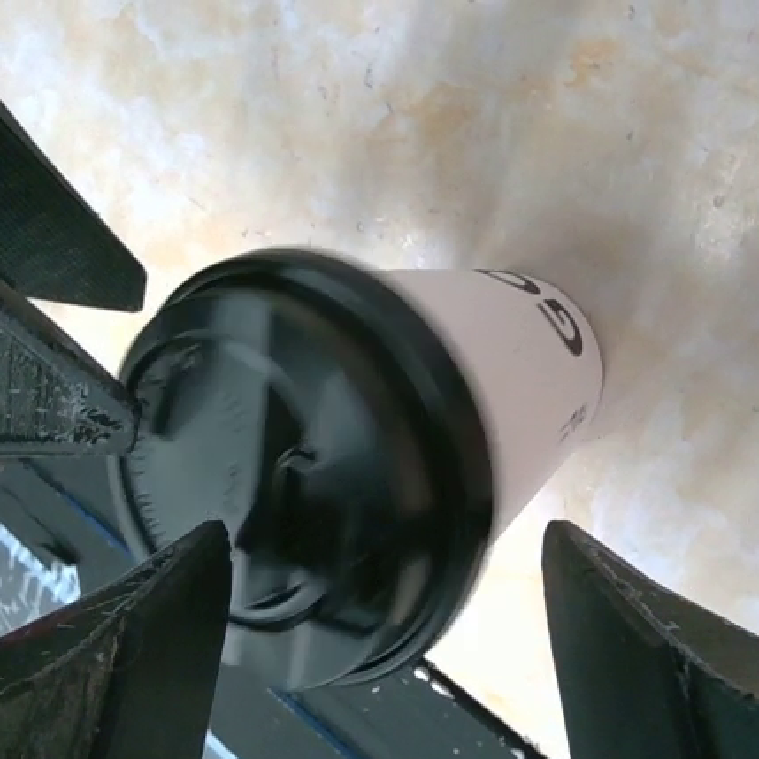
the black lid at (310, 429) left/right of gripper: left
the black lid at (310, 429) camera depth (centimeters): 13
